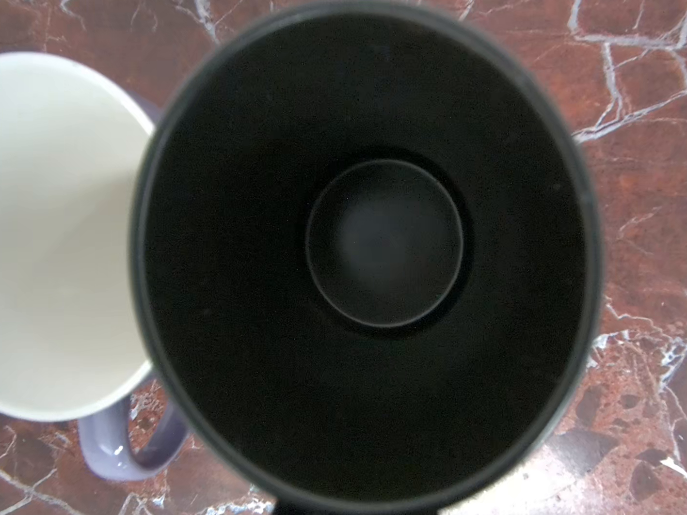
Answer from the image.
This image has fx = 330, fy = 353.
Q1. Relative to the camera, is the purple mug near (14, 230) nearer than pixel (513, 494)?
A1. yes

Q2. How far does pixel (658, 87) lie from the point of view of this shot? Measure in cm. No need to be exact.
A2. roughly 14 cm

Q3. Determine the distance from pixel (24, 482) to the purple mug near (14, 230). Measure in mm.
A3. roughly 172 mm

